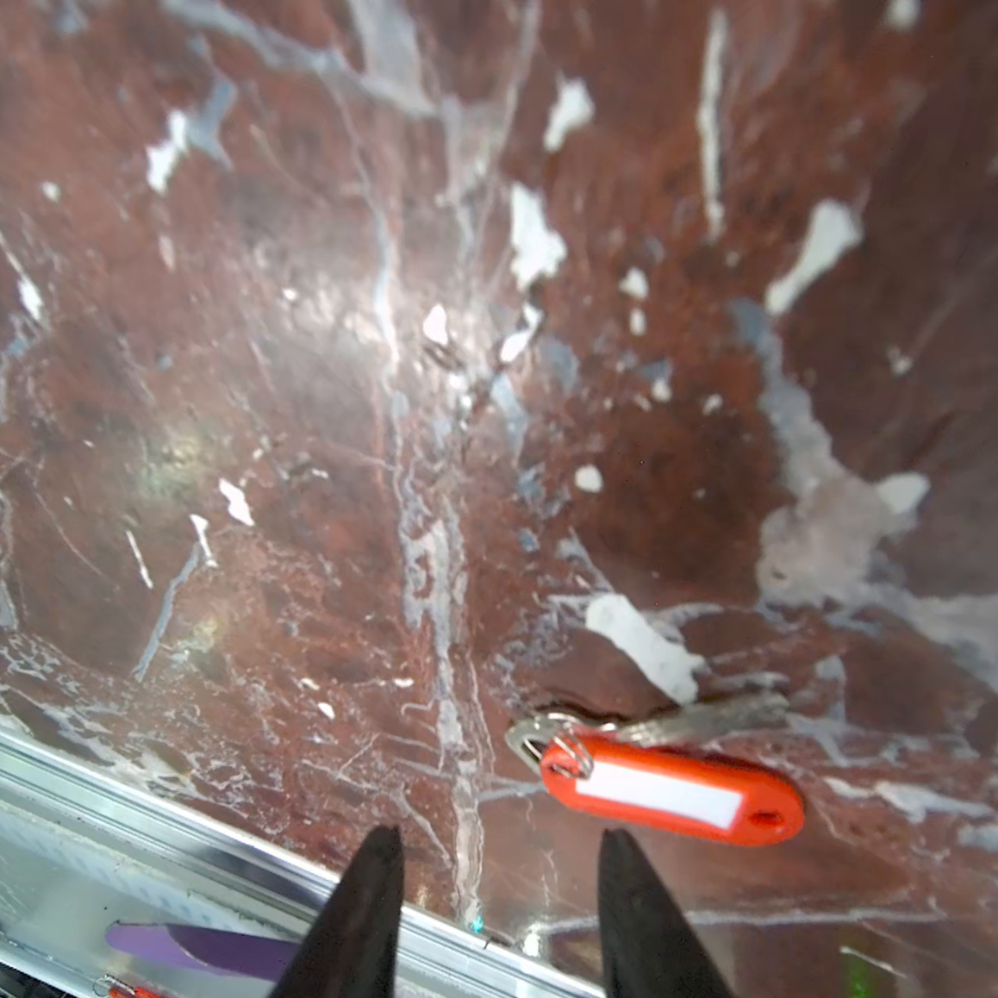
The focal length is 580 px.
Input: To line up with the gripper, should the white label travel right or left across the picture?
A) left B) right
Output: A
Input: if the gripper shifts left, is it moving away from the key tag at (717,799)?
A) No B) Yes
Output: B
